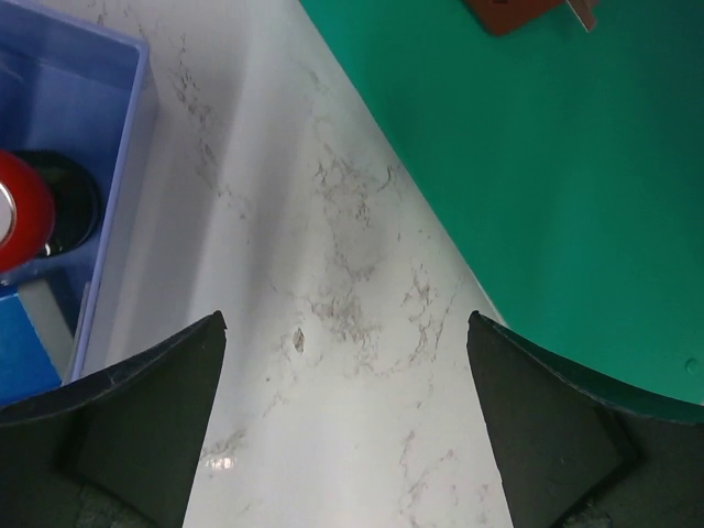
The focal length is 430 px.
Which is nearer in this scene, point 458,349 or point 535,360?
point 535,360

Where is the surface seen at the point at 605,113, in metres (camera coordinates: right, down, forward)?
(0.127, -0.075, 0.211)

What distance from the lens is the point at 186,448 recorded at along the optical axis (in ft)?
0.372

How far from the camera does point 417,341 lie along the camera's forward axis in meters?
0.242

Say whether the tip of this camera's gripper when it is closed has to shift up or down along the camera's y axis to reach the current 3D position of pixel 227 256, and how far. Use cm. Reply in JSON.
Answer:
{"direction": "up", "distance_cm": 2.5}

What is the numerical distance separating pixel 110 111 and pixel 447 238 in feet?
0.567

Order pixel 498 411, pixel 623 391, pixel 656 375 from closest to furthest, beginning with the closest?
1. pixel 623 391
2. pixel 498 411
3. pixel 656 375

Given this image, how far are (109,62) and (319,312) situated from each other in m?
0.139

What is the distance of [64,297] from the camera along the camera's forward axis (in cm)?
18.2

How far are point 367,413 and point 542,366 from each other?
0.161 m

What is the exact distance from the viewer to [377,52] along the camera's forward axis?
0.581 feet

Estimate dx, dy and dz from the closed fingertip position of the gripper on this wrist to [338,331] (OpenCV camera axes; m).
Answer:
(-0.004, 0.014, 0.078)

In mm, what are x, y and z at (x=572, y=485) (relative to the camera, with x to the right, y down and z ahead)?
(42, 42, 80)

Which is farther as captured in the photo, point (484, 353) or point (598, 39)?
point (598, 39)

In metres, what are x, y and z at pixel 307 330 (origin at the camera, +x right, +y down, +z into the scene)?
(-0.022, 0.034, 0.222)

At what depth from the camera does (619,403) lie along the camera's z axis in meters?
0.073

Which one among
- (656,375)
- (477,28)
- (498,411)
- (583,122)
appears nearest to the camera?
(498,411)

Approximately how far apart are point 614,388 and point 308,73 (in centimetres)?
18.1

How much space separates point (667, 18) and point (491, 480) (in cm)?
27.7

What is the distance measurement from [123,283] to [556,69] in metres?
0.224

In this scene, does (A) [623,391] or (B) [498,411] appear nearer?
(A) [623,391]

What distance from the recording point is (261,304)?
21.3 centimetres

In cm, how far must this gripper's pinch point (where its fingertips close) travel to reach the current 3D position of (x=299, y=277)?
7.3

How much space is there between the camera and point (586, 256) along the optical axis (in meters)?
0.219

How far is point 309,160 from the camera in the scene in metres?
0.209

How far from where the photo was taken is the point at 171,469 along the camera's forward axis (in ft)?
0.342

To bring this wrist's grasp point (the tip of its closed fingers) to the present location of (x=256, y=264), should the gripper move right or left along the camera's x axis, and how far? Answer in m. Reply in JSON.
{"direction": "left", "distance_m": 0.043}
